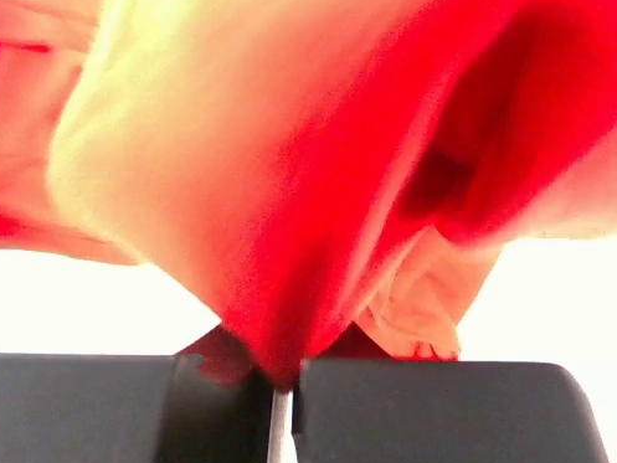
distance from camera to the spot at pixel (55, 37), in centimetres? 18.5 cm
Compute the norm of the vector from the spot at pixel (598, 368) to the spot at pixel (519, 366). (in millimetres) 199 mm
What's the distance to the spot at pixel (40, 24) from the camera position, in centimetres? 18.3 cm
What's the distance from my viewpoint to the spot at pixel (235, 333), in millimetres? 90 mm
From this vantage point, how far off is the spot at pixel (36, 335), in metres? 0.221 m
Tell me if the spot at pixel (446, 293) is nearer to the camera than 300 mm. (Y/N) Y
